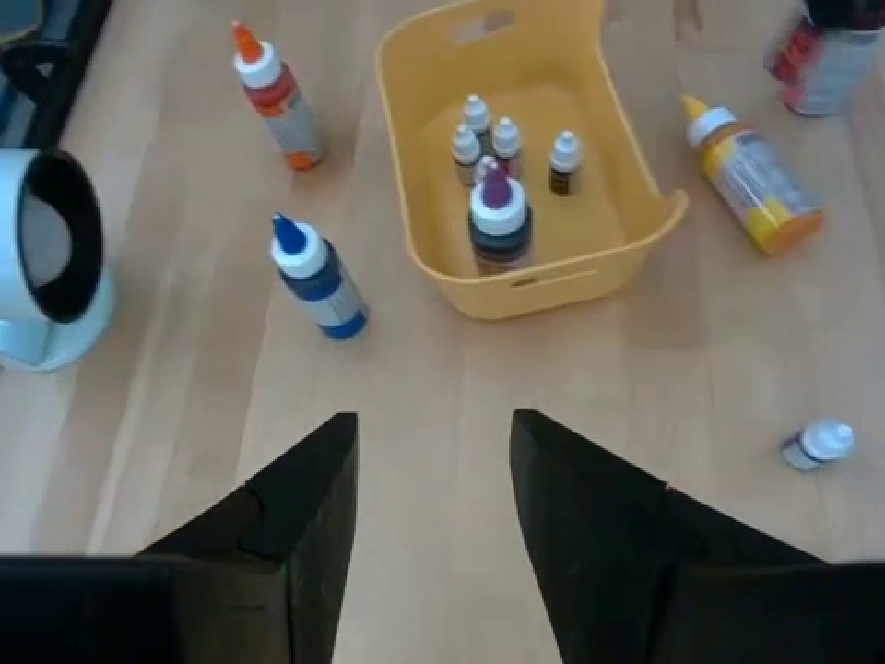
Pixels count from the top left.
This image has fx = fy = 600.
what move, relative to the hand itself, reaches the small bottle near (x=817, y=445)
Right: 19.6 centimetres, down: 9.0 centimetres and forward: 15.3 centimetres
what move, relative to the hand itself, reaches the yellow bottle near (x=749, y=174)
Right: 20.2 centimetres, up: 2.7 centimetres and forward: 26.3 centimetres
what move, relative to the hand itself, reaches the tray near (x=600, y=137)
Right: 13.0 centimetres, up: 4.6 centimetres and forward: 31.9 centimetres
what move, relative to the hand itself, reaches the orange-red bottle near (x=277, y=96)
Left: 8.4 centimetres, up: 7.1 centimetres and forward: 33.5 centimetres
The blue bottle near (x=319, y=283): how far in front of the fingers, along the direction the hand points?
22.7 centimetres
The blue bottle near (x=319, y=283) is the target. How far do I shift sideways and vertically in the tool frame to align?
Left: 4.8 centimetres and down: 3.0 centimetres
